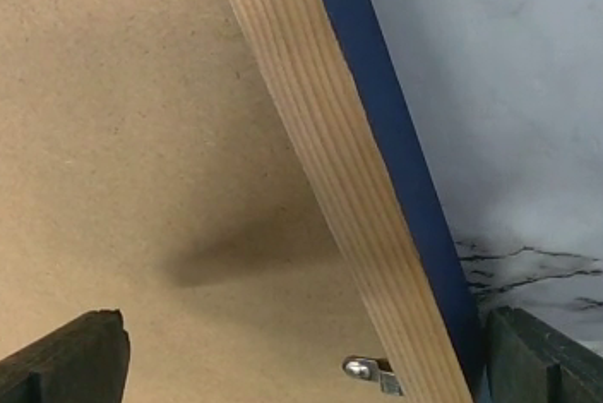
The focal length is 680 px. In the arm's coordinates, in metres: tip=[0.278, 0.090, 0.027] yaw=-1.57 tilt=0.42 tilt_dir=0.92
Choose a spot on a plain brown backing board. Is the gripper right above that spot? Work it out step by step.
Plain brown backing board: pixel (31, 136)
Going straight down, the gripper lands at: (321, 293)
Offset right in the picture ~ -0.072 m
Offset up in the picture ~ 0.030 m
Picture right, in the arm's axes = (cos(yaw), sin(yaw)) = (cos(-1.57), sin(-1.57)) = (0.001, -1.000)
Picture up, in the arm's axes = (-sin(yaw), cos(yaw)) = (1.000, 0.001)
Move = offset right * picture right + offset up * picture up = -0.072 * (0.001, -1.000) + 0.030 * (1.000, 0.001) = (0.030, 0.072) m
New position = tip + move = (0.278, 0.090) + (0.030, 0.072) = (0.308, 0.162) m
Distance to move = sqrt(0.030**2 + 0.072**2) = 0.078 m
Lined up (within 0.02 m)? 0.078 >= 0.02, so no
